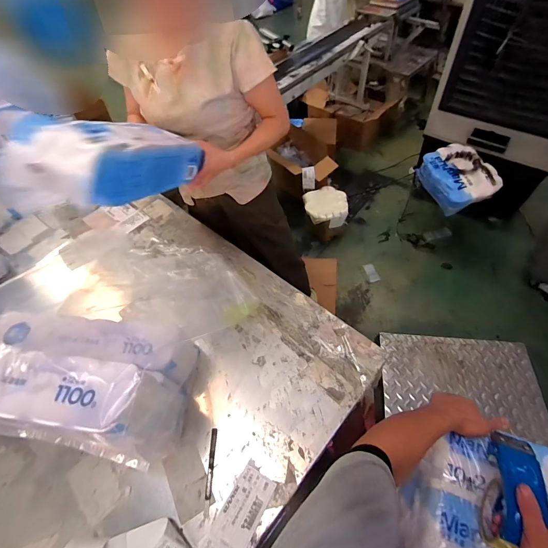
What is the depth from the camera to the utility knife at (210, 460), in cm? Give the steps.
Edge pixels: (214, 427), (207, 501)
Physical span parallel to the image plane ≈ 15.9 cm
Span in the image = √((214 − 207)² + (501 − 427)²) = 74 px
Focal length ≈ 310 px
Distance from the camera = focal length × physical span ÷ span in the image = 310 × 15.9 ÷ 74 = 66.6 cm
